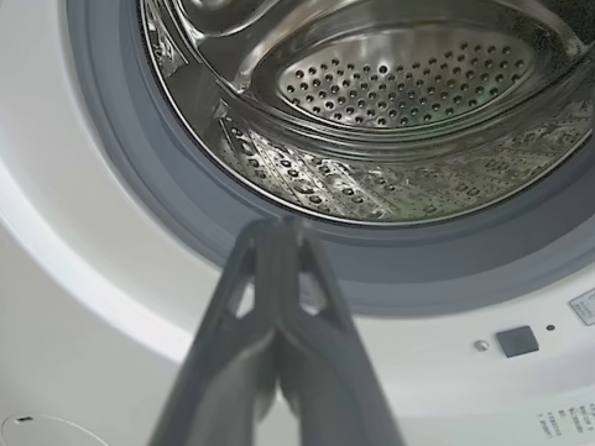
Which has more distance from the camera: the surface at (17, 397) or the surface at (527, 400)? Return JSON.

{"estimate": "surface at (17, 397)"}

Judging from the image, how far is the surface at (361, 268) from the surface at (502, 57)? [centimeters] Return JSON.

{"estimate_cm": 40.2}

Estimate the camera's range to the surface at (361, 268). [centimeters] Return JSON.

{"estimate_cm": 41.2}

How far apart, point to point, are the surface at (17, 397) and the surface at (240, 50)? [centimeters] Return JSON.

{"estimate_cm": 44.2}

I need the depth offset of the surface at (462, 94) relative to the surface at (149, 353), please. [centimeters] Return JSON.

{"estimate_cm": 28.7}

